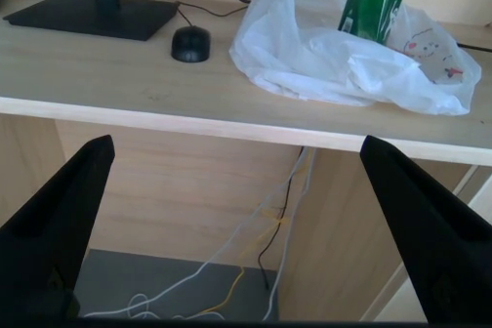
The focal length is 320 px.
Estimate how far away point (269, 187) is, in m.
0.928
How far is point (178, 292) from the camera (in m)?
1.093
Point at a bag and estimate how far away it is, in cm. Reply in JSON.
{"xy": [333, 60], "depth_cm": 29.9}
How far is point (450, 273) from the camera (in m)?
0.079
